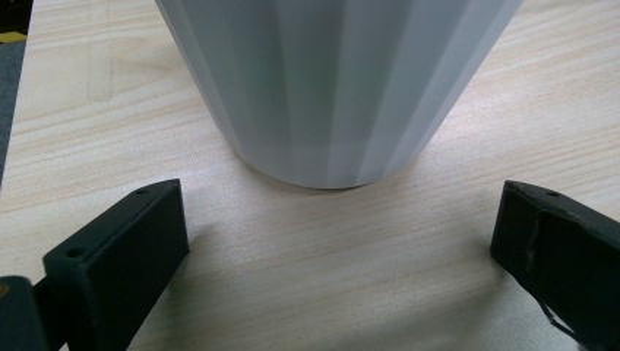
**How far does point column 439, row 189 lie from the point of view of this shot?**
About 107 mm

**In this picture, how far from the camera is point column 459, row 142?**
About 115 mm

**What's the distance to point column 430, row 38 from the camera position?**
About 52 mm

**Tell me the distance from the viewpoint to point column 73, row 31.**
About 142 mm

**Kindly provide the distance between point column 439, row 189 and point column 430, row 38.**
About 65 mm

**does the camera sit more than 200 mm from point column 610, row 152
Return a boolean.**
False

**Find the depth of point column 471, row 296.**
About 92 mm

